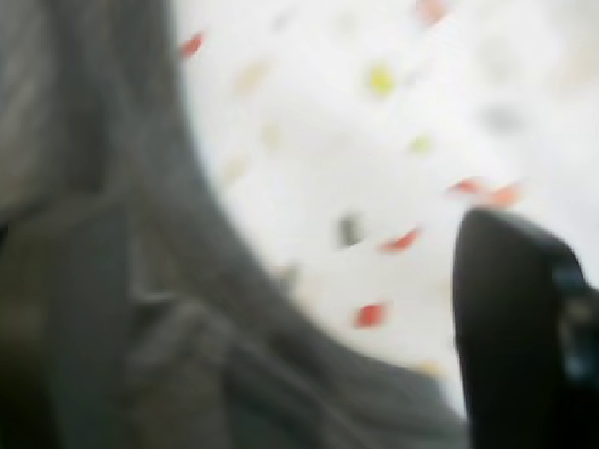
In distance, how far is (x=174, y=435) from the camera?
7.08 inches

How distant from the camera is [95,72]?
8.67 inches

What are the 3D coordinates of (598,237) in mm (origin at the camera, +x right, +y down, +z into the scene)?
(84, 4, 221)

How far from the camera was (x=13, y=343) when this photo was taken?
0.082m

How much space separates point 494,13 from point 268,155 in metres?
0.076

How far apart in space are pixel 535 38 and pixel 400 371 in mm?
103

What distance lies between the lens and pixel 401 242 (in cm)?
22.1

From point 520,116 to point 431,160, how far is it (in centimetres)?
2.8

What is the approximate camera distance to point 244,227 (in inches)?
8.72

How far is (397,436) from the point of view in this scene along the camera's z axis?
0.182 metres

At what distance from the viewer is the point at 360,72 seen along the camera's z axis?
229 mm

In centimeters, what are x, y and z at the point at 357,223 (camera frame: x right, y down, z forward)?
(1.6, 0.0, 22.2)

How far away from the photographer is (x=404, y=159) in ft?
0.737

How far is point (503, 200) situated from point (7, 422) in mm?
168

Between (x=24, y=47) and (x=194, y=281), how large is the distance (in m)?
0.075

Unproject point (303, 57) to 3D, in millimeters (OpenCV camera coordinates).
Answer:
(1, -47, 230)

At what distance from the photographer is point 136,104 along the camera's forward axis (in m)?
0.224

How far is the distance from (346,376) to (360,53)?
93 mm
